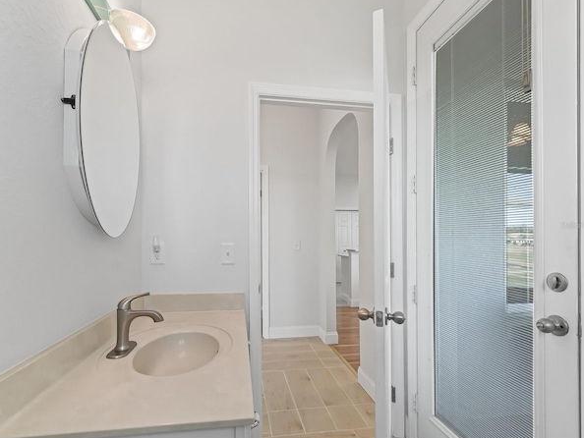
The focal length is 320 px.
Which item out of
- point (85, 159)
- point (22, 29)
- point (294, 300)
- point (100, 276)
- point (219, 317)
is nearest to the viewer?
point (22, 29)

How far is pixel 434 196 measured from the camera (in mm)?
1681

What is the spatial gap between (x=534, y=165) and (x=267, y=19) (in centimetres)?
152

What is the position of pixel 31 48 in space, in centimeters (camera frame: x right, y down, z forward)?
(-66, -43, 79)

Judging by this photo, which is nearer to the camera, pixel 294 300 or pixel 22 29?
pixel 22 29

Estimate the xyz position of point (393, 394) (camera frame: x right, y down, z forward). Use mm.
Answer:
(584, 1011, 1836)

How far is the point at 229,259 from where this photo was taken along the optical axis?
67.7 inches

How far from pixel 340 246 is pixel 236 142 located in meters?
5.66

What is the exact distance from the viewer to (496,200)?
4.25 feet

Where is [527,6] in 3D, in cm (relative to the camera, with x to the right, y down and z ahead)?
(82, -74, 115)

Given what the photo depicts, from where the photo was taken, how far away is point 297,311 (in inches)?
146

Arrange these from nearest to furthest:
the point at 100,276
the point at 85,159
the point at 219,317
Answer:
the point at 85,159 → the point at 100,276 → the point at 219,317

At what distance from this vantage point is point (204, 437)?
2.23 feet

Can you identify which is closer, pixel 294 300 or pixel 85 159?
pixel 85 159

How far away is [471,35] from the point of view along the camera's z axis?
1.44m

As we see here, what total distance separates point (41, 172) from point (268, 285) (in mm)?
2975

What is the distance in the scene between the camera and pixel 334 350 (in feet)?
10.8

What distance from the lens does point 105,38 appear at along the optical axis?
1.09 metres

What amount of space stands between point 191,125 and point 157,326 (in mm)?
1028

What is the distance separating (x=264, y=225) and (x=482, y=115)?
2589 mm

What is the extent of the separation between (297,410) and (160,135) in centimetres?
194

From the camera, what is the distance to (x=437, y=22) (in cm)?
165

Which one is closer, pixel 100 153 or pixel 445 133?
pixel 100 153
